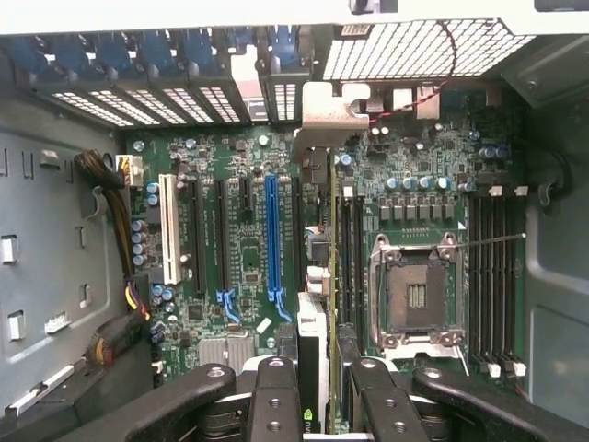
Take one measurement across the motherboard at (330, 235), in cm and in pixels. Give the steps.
Actual size ≈ 31.3 cm
Endpoints: (133, 238), (519, 233)
Apparent size = √((519 - 133)² + (238 - 233)²) = 386 px
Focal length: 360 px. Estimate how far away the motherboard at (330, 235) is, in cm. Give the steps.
Depth = focal length × actual size / apparent size = 360 × 31.3 / 386 = 29.2 cm
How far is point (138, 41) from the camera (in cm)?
17.3
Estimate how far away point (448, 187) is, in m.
0.293
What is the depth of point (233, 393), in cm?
9.6
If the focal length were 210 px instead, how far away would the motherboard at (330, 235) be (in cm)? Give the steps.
Depth = focal length × actual size / apparent size = 210 × 31.3 / 386 = 17.0 cm
